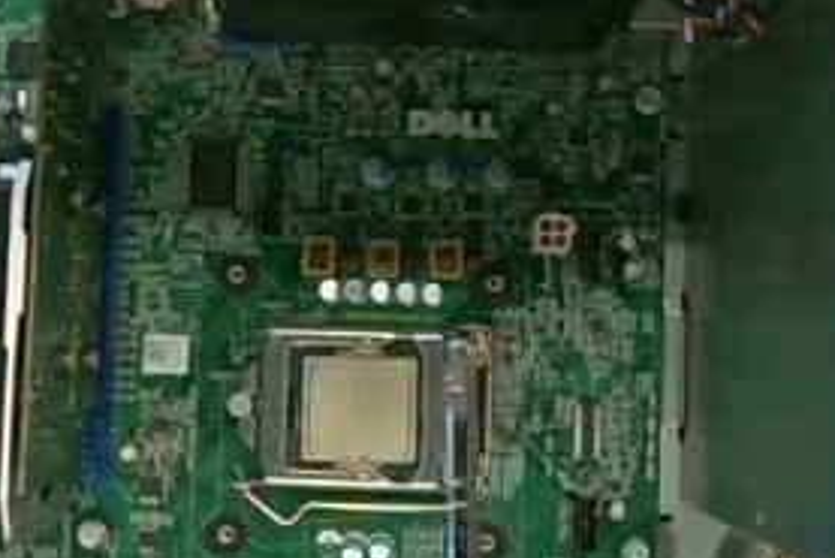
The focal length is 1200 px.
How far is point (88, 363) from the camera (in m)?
0.32
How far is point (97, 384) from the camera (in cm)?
33.4
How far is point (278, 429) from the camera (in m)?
0.34
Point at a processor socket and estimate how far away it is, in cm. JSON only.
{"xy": [351, 396], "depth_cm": 34.2}
